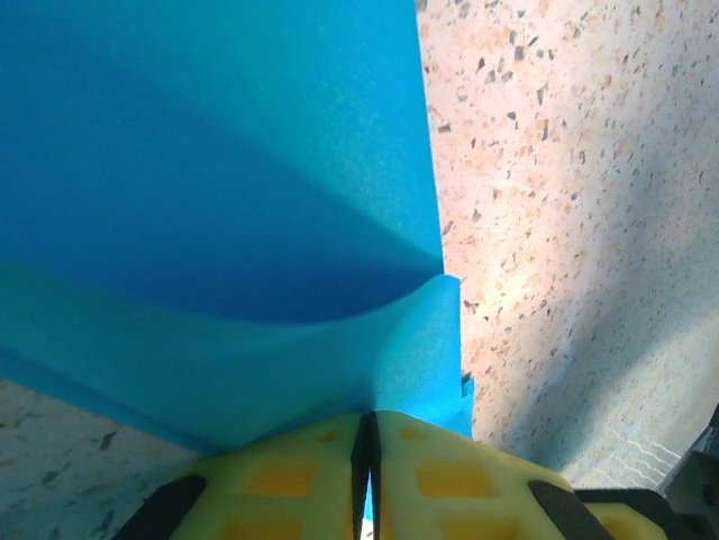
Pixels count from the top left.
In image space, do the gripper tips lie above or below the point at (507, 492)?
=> above
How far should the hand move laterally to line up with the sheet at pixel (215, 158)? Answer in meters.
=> left by 0.019
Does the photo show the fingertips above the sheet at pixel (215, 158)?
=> no
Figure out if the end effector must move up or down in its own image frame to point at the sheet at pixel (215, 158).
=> up
